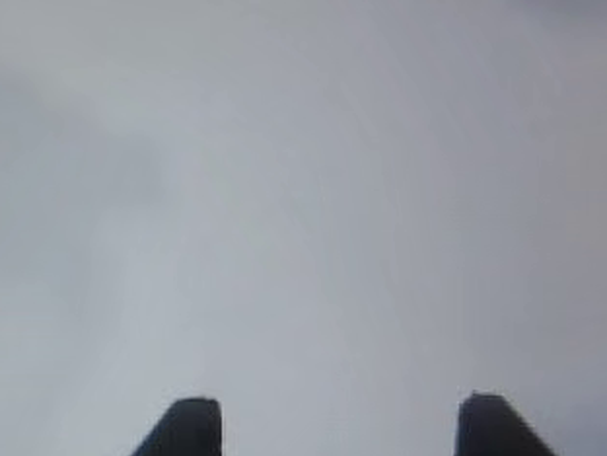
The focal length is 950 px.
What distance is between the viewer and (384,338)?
309 millimetres

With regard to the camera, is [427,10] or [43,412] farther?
[43,412]

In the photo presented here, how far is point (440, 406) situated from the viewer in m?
0.309

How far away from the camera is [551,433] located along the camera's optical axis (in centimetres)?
30.7

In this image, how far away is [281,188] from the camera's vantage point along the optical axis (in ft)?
1.008

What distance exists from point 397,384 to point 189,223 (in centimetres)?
8.5

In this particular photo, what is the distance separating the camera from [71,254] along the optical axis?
0.317 meters

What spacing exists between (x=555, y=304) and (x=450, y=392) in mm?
44

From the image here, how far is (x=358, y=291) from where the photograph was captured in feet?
1.011

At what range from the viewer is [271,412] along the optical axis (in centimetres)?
31.6

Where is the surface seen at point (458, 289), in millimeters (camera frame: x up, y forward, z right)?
(-20, 305, 49)

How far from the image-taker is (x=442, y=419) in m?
0.310

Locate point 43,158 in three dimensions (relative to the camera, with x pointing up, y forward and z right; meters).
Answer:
(0.023, 0.314, -0.085)

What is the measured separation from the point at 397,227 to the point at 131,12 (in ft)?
0.358

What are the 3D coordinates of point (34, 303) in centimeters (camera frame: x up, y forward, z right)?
(-2.5, 32.0, -8.9)

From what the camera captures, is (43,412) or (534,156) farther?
(43,412)

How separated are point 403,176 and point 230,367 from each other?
0.084m

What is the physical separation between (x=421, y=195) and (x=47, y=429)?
147 mm

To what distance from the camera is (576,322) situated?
0.990 feet

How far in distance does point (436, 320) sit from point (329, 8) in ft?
0.343
